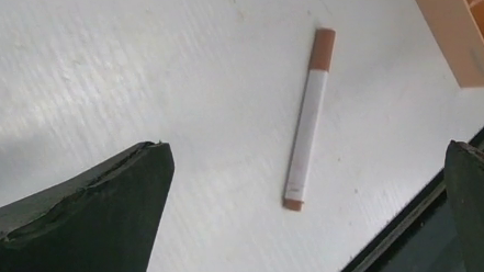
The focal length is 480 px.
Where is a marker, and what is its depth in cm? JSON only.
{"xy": [321, 60], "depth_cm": 32.0}
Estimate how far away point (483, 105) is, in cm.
46.8
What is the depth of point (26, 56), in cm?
20.9
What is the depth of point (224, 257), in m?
0.27
